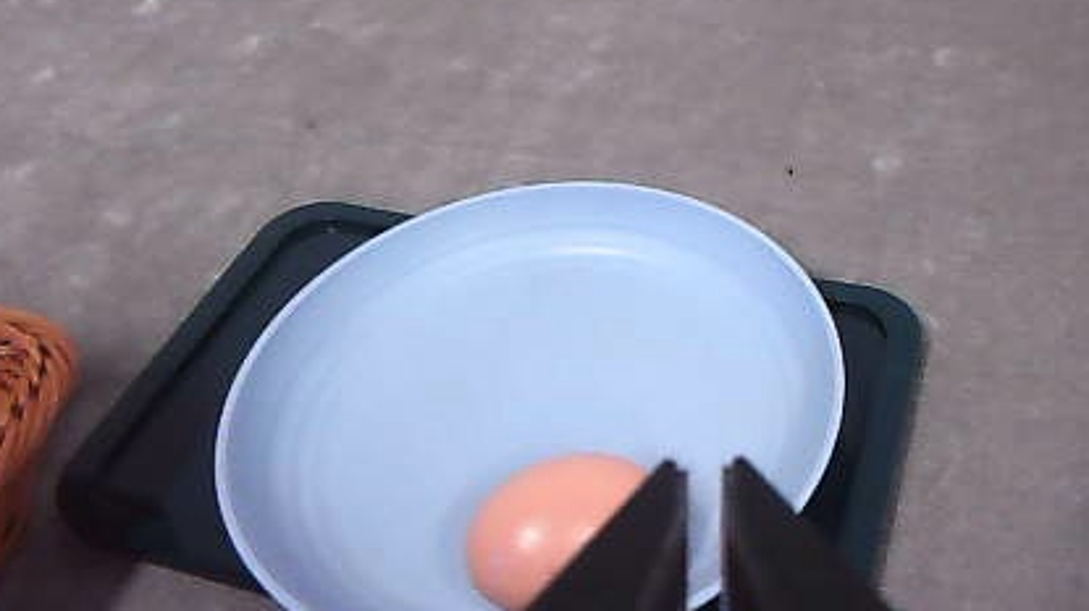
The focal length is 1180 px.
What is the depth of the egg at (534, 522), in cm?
31.8
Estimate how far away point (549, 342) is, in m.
0.432
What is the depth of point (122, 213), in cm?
51.7
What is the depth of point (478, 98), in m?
0.568
